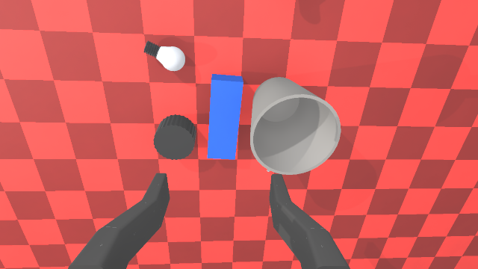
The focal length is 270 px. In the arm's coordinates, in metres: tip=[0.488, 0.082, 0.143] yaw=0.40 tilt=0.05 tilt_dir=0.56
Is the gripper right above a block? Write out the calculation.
Block: pixel (224, 116)
Going straight down, the gripper lands at: (219, 107)
Error right in the picture ~ 0.006 m
Error up in the picture ~ -0.011 m
Picture right, in the arm's axes = (cos(yaw), sin(yaw)) = (cos(0.40), sin(0.40)) = (0.921, 0.389)
Picture up, in the arm's axes = (-sin(yaw), cos(yaw)) = (-0.389, 0.921)
Move = error right * picture right + error up * picture up = 0.006 * (0.921, 0.389) + (-0.011) * (-0.389, 0.921) = (0.010, -0.008) m
Target = tip + move = (0.488, 0.082) + (0.010, -0.008) = (0.498, 0.074) m
Distance to move = sqrt(0.010**2 + (-0.008)**2) = 0.013 m
Lined up (within 0.02 m)? 0.013 < 0.02, so yes
